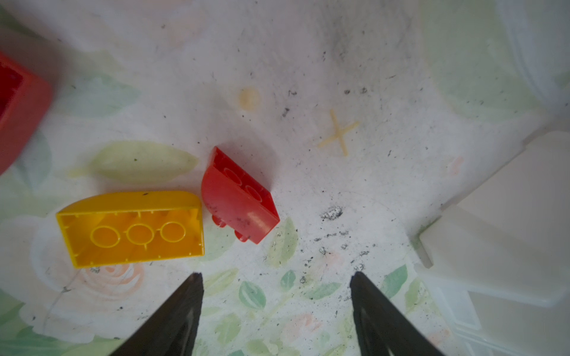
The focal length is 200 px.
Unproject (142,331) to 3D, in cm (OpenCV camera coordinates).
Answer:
(-4.2, 4.6, 6.2)

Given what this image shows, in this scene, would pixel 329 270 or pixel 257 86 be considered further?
pixel 329 270

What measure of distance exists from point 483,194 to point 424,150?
0.258 feet

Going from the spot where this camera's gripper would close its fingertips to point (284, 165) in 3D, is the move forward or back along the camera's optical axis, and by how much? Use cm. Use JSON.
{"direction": "forward", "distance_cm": 3.8}

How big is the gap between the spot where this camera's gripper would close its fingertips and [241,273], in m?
0.073

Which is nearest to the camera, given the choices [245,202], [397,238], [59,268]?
[245,202]

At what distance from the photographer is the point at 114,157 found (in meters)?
0.109

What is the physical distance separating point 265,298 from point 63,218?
0.477ft

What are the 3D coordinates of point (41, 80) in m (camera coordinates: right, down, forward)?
(-0.094, -0.034, 0.079)

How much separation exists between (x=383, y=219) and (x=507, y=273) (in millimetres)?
76

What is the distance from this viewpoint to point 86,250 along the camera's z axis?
103 millimetres

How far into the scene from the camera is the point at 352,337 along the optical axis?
0.227 metres

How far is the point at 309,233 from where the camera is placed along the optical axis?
0.159 metres

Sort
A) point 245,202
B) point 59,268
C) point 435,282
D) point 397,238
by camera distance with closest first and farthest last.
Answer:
point 245,202 → point 59,268 → point 435,282 → point 397,238

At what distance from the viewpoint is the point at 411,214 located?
0.581ft

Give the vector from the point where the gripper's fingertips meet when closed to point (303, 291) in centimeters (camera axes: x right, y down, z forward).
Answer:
(2.2, 5.1, 8.6)

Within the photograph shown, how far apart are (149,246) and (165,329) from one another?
2.38 inches

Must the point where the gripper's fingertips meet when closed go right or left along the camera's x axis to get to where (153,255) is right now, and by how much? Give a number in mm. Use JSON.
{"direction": "left", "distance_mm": 70}

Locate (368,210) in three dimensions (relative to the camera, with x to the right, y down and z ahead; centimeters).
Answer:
(7.4, 2.9, 16.5)

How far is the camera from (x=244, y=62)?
107 millimetres

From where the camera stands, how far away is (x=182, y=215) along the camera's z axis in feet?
0.361

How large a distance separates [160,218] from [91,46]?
82 mm

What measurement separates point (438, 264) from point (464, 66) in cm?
14.0

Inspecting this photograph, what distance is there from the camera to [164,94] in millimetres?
104

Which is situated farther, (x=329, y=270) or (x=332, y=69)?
(x=329, y=270)

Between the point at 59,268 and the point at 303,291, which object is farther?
the point at 303,291

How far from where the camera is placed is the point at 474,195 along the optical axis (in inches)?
7.11
